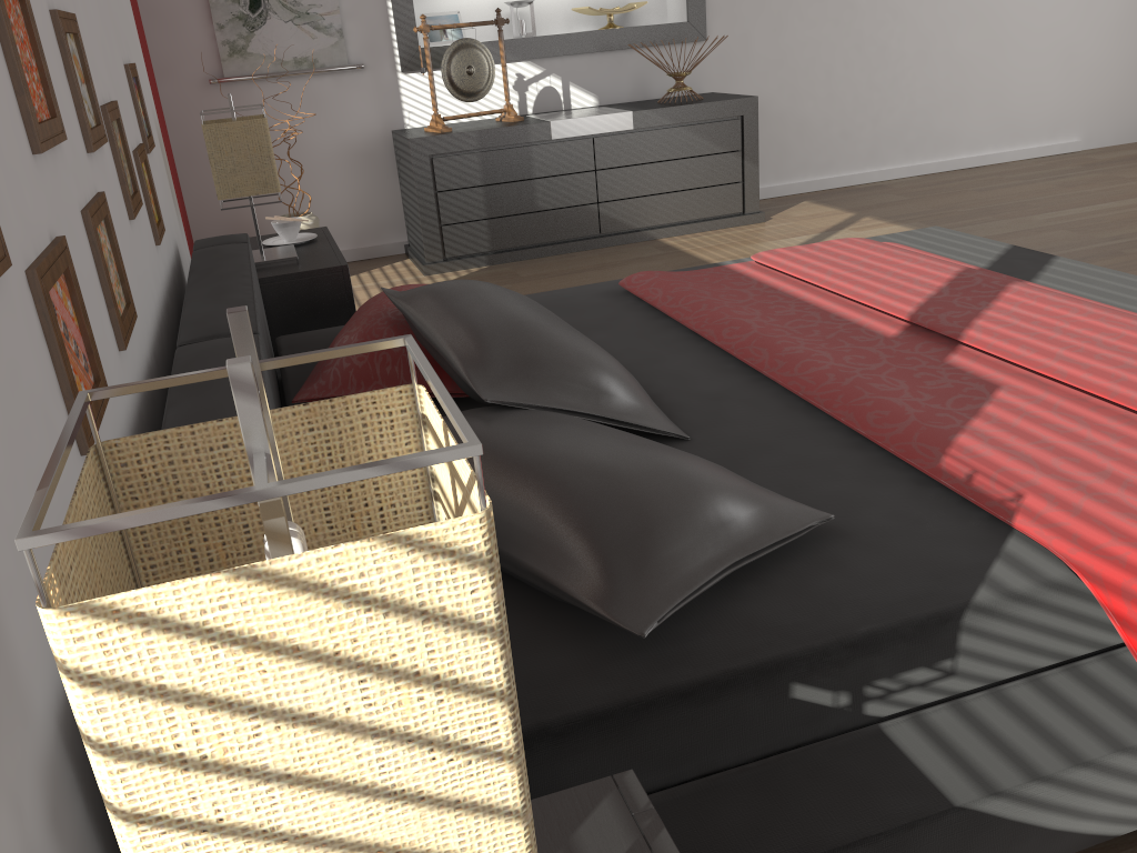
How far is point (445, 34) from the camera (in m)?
4.796
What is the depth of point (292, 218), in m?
3.252
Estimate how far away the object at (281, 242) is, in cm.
328.1
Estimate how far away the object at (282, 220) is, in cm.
325.6
